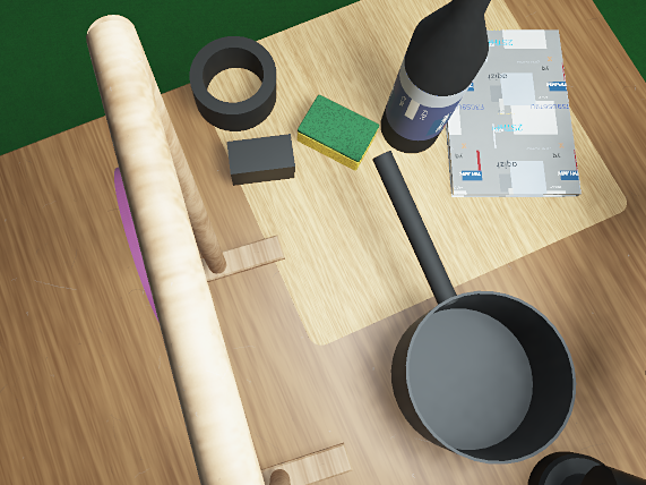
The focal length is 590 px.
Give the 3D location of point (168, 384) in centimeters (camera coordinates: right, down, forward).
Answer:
(-18.0, 16.5, 67.6)

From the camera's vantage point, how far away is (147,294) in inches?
11.30

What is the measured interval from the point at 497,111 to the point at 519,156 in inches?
2.60

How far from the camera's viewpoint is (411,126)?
699mm

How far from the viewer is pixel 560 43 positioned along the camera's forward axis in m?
0.825

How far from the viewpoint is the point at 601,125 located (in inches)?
31.43

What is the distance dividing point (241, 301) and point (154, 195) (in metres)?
0.491

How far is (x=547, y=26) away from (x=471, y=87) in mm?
151

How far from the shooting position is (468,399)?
69.4cm

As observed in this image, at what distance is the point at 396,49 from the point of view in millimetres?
806

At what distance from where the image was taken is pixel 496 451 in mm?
650

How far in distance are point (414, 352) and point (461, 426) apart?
0.095 metres

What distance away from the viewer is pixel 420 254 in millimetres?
632

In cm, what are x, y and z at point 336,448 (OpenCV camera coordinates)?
(1.4, 22.8, 66.2)

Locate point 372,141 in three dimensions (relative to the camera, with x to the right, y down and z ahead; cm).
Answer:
(6.3, -12.9, 76.3)

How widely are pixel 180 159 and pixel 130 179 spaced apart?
15.1 cm

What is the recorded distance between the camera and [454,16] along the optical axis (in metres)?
0.541
